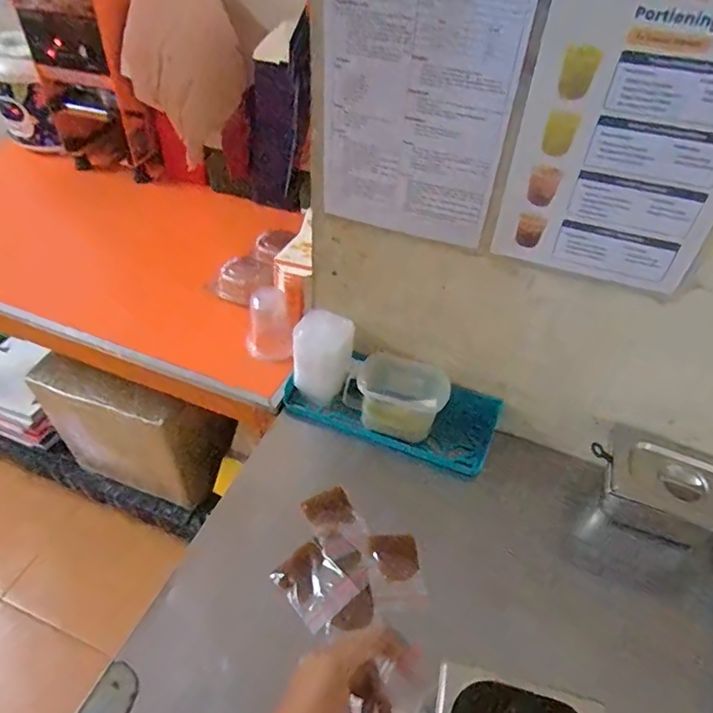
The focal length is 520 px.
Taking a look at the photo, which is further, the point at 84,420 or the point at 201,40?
the point at 84,420

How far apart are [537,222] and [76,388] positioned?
1105 millimetres

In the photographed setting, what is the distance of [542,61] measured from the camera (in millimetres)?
489

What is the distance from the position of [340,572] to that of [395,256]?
41.2cm

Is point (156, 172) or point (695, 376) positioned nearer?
point (695, 376)

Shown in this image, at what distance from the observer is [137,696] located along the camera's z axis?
1.828 ft

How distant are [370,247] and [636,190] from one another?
0.32 meters

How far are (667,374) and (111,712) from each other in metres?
0.74

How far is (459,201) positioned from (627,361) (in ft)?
0.97

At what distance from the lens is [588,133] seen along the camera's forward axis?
1.673 feet

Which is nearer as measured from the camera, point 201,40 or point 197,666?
point 197,666

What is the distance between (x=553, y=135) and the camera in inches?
20.59

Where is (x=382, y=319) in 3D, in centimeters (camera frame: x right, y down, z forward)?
(3.8, -5.6, 77.6)

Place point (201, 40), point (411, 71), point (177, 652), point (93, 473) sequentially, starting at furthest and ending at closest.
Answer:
point (93, 473) > point (201, 40) > point (177, 652) > point (411, 71)

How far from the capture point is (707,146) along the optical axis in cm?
48.0

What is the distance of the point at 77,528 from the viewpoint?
1495 millimetres

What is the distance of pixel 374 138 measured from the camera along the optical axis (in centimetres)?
58.7

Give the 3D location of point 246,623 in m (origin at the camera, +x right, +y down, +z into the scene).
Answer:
(-0.130, 0.315, 0.610)

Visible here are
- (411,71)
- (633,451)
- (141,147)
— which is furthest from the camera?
(141,147)

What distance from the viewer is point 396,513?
0.82m

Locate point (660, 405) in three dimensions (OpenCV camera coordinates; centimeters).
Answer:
(39.5, 6.4, 67.2)

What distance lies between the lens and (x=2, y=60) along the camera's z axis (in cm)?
113.1

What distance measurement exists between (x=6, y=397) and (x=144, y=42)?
43.93 inches
